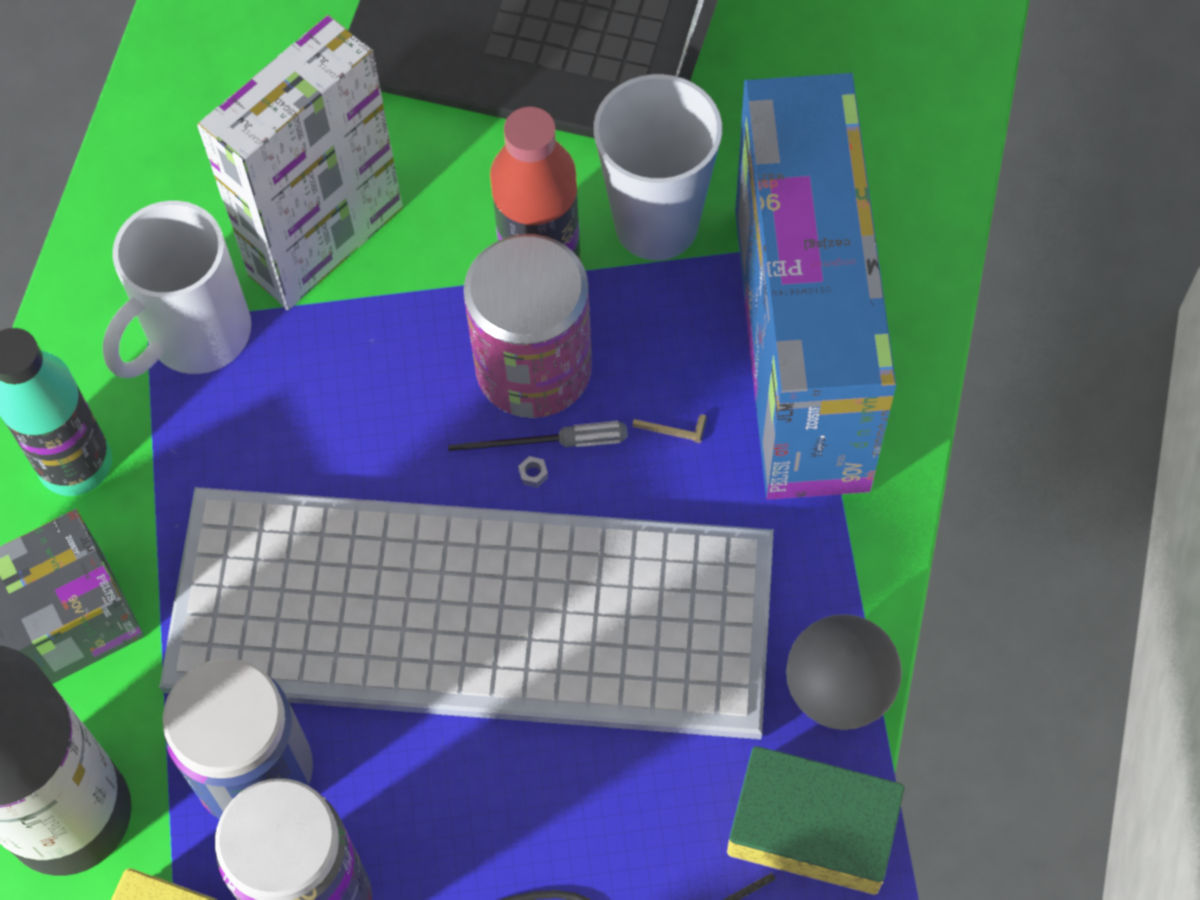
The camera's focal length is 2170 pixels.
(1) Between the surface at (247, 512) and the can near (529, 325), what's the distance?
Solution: approximately 0.21 m
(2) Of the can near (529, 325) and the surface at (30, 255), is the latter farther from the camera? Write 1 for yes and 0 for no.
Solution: 1
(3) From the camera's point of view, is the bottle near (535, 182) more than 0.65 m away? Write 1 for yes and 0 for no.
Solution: 1
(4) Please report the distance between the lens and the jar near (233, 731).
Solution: approximately 1.18 m
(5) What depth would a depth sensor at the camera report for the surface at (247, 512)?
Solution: approximately 1.33 m
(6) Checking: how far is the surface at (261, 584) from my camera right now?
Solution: approximately 1.31 m
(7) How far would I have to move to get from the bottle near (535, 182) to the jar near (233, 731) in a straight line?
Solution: approximately 0.37 m
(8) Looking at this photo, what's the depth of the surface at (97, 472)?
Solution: approximately 1.35 m
